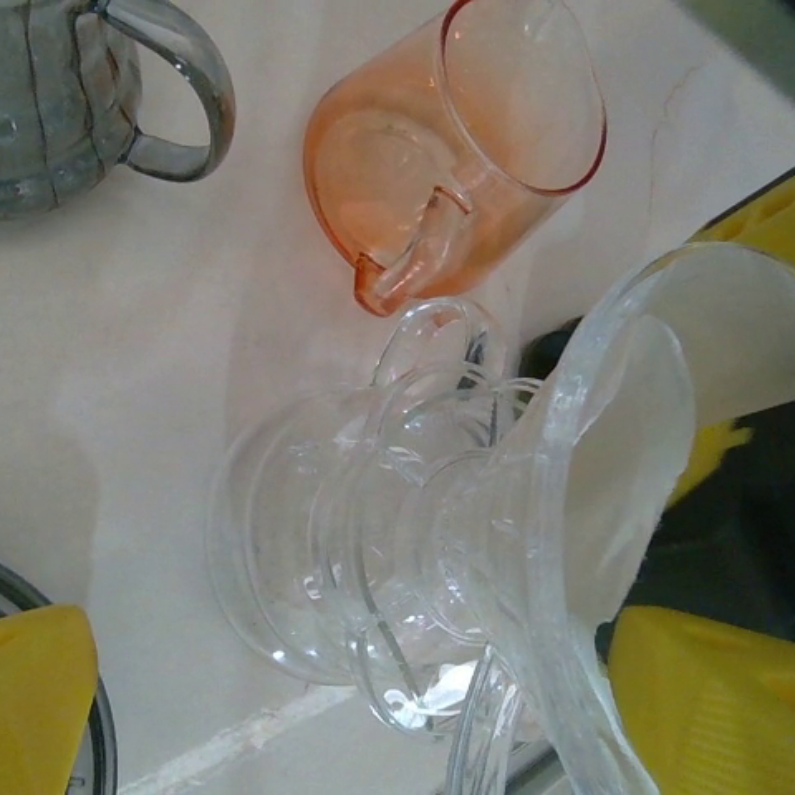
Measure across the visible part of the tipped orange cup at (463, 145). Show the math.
Real span ≈ 11.7 cm
Edge pixels: (328, 237), (590, 60)
Apparent span = √((590 - 328)² + (237 - 60)²) = 316 px
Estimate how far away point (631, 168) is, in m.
0.375
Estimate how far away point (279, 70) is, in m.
0.278
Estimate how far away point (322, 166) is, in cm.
26.7
